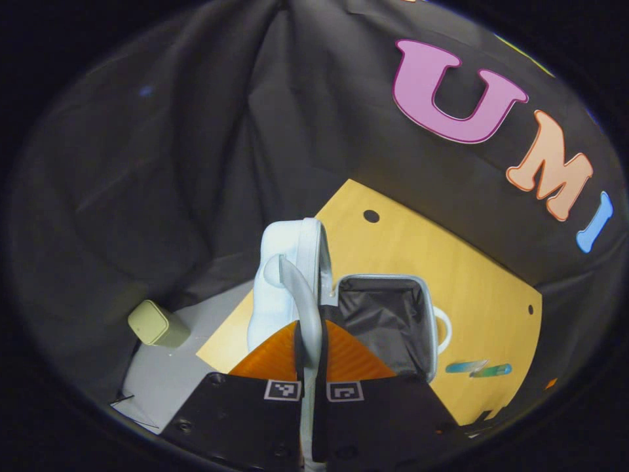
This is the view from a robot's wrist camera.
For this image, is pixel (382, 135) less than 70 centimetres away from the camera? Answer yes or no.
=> Yes.
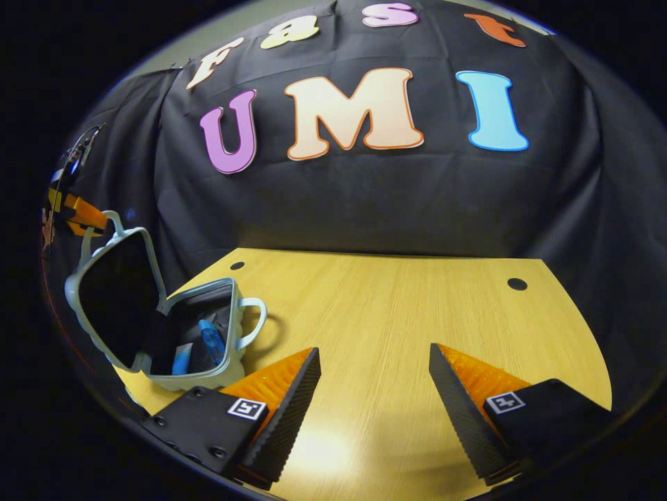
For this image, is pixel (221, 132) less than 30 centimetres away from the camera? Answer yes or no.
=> No.
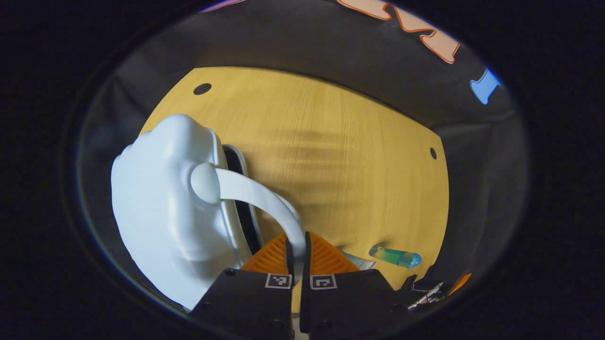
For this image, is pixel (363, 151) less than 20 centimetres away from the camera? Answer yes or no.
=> No.
